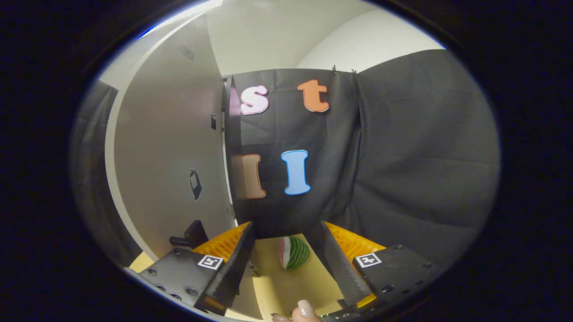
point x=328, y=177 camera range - 88 cm
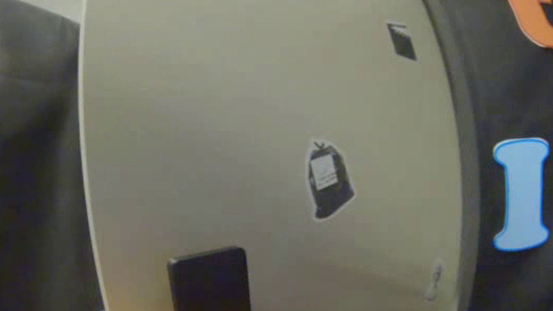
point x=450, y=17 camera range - 72 cm
